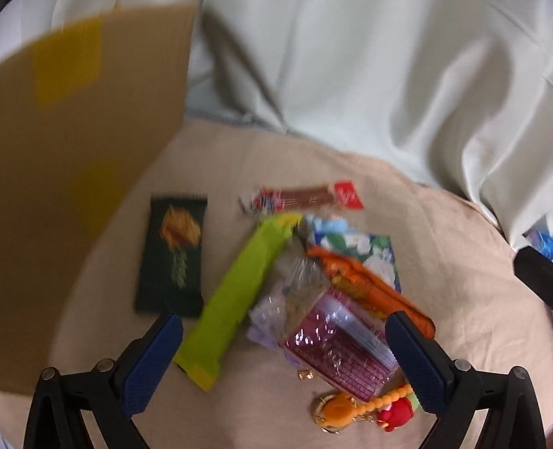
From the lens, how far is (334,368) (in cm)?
10.2

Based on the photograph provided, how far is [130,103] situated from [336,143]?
0.852 ft

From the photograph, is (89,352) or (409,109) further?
(409,109)

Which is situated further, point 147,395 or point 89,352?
point 89,352

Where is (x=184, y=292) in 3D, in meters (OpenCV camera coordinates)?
(-0.061, 0.044, 0.148)

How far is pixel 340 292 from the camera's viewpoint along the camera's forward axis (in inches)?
4.46

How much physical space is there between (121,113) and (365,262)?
0.706ft

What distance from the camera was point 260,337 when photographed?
0.449 ft

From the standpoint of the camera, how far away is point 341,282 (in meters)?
0.130

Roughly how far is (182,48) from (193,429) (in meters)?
0.307

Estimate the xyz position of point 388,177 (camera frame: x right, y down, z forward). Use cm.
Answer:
(14.7, -6.4, 29.5)

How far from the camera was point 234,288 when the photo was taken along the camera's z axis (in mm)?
157

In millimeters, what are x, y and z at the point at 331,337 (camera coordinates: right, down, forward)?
(26, 54, 106)

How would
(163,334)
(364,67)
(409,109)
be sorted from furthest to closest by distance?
(409,109), (364,67), (163,334)

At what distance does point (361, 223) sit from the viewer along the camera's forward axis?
0.237 metres

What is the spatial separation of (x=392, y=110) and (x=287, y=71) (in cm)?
15.9

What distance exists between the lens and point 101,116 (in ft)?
0.391

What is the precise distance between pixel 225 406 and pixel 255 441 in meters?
0.031

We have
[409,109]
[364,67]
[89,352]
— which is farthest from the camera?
[409,109]

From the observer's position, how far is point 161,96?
18.8 centimetres

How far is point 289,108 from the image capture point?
11.54 inches

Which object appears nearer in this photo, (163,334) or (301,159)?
(163,334)

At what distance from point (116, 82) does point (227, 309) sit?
0.173 m
